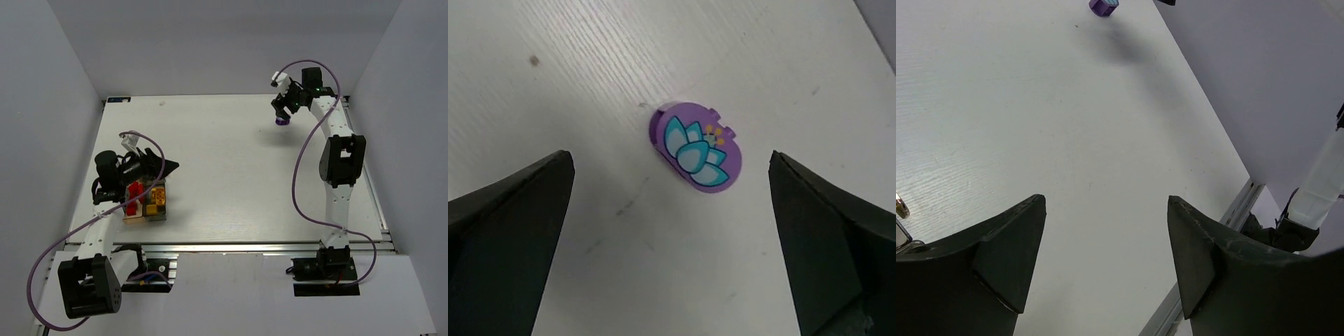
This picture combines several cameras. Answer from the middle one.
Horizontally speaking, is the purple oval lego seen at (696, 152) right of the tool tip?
yes

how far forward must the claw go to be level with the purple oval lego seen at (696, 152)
around 5.3 cm

